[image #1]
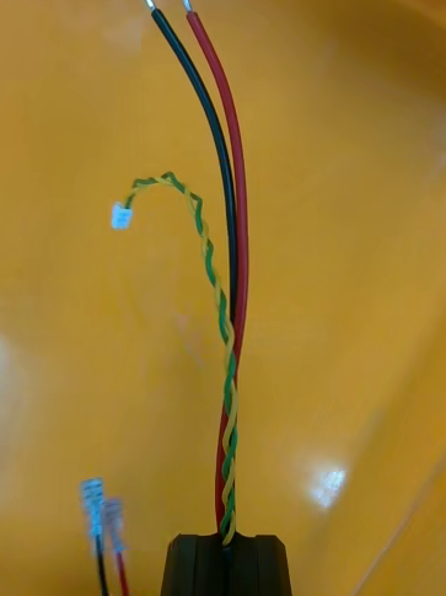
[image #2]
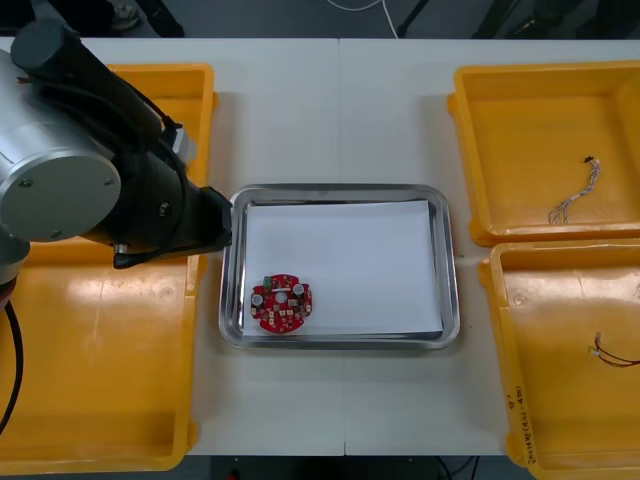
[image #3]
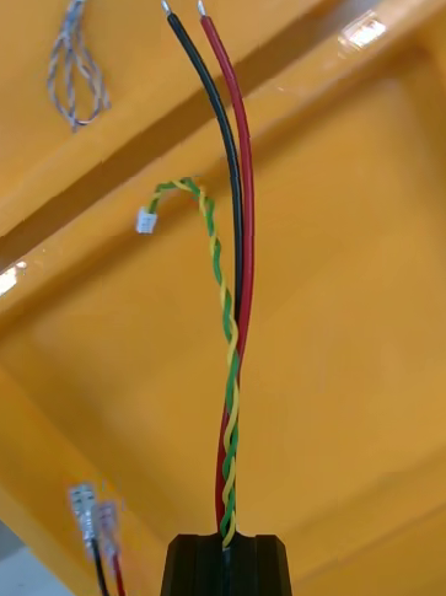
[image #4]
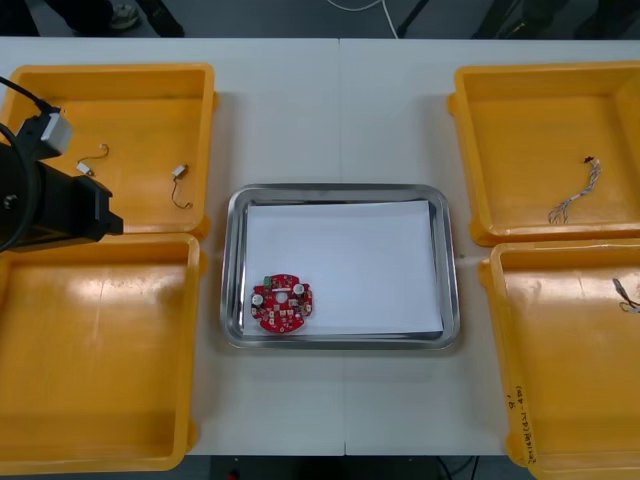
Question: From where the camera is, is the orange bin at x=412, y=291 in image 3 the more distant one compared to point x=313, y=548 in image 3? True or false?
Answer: False.

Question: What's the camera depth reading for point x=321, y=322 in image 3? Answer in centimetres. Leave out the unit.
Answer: 29.2

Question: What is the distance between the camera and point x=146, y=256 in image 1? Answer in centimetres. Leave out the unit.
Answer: 18.5

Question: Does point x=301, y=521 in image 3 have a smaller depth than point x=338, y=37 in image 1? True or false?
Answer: False.

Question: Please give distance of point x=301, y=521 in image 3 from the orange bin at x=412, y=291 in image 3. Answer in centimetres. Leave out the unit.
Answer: 17.3

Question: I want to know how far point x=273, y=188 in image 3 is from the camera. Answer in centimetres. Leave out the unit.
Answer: 27.3

